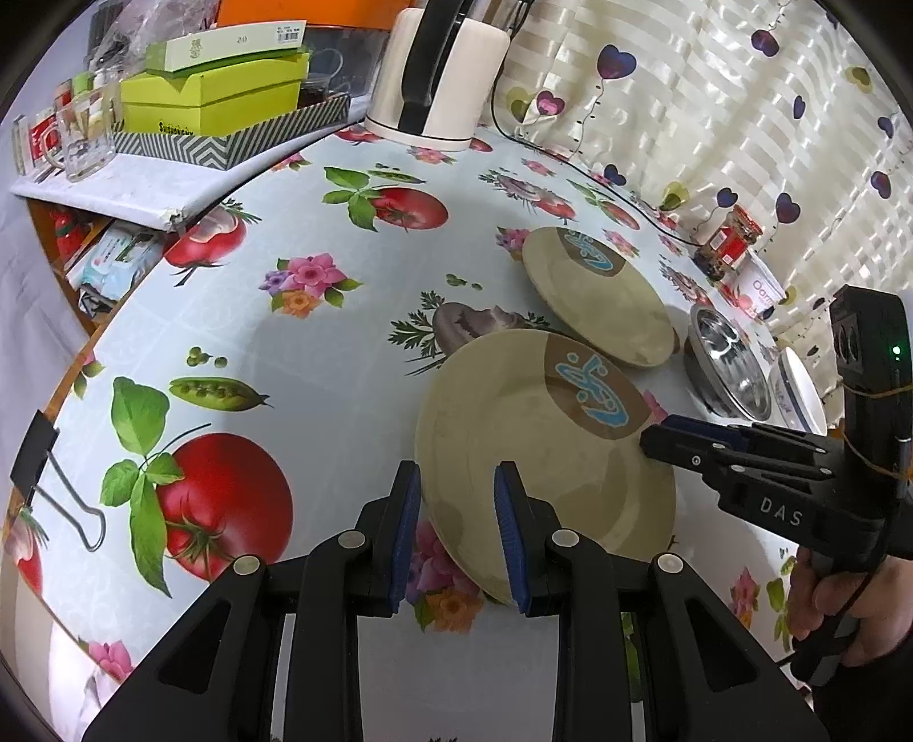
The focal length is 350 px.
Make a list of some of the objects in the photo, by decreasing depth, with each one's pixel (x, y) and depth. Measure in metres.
1. glass jar: [738, 232], 0.376 m
2. metal bowl: [724, 372], 0.285 m
3. beige plate: [600, 295], 0.270 m
4. beige plate: [571, 423], 0.180 m

